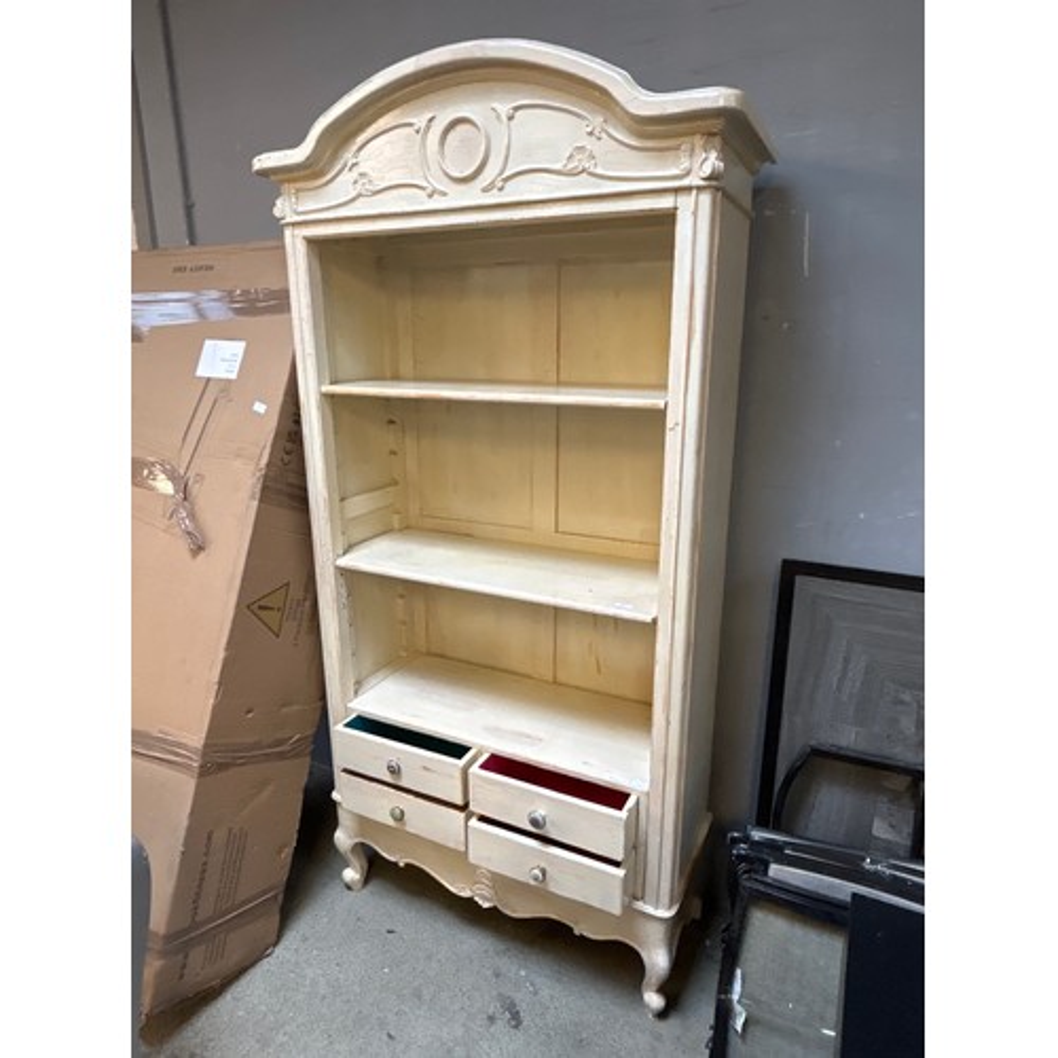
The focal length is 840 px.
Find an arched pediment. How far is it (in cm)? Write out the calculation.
Pixel: (504, 134)
Edge pixels: (254, 159), (750, 117)
Span in pixels = sqrt((750 - 254)**2 + (159 - 117)**2) = 498 px
Physical span ~ 98.9 cm
Distance = focal length * physical span / span in pixels = 840 * 98.9 / 498 = 166.8 cm
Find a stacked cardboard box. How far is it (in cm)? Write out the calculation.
Pixel: (214, 606)
Edge pixels: (208, 987), (214, 250)
Span in pixels = sqrt((214 - 208)**2 + (987 - 250)**2) = 737 px
Physical span ~ 190.9 cm
Distance = focal length * physical span / span in pixels = 840 * 190.9 / 737 = 217.6 cm
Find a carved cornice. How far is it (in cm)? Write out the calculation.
Pixel: (508, 70)
Edge pixels: (254, 159), (741, 96)
Span in pixels = sqrt((741 - 254)**2 + (159 - 96)**2) = 491 px
Physical span ~ 94.5 cm
Distance = focal length * physical span / span in pixels = 840 * 94.5 / 491 = 161.7 cm
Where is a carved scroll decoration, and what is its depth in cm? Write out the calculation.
Pixel: (498, 155)
Edge pixels: (286, 189), (718, 142)
Span in pixels = sqrt((718 - 286)**2 + (189 - 142)**2) = 435 px
Physical span ~ 88.4 cm
Distance = focal length * physical span / span in pixels = 840 * 88.4 / 435 = 170.7 cm
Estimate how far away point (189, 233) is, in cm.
270.7
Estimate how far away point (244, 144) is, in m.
2.503
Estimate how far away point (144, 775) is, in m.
2.095
